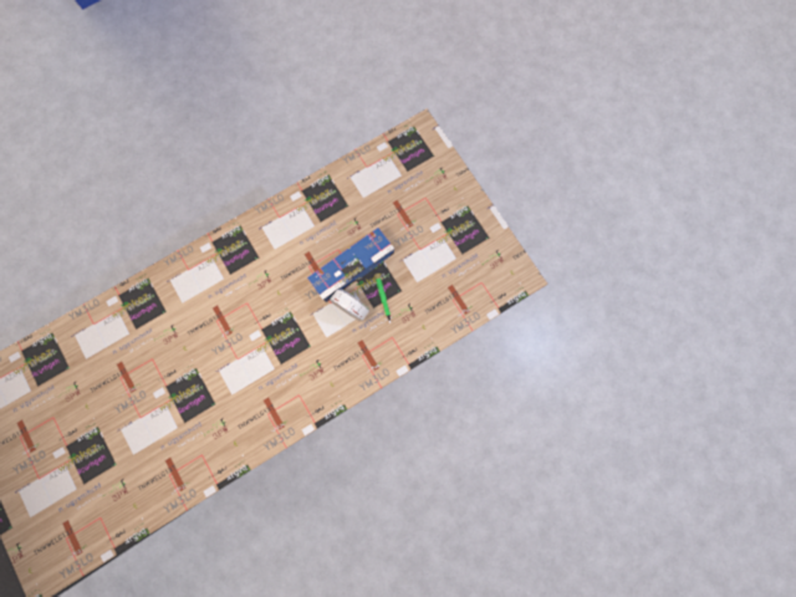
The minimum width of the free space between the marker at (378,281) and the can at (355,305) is 3.9 centimetres.
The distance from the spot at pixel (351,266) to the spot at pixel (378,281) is 7.6 centimetres.
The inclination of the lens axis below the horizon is 80 deg.
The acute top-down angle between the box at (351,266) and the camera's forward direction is 54 deg.
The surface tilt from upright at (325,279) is 90 deg.
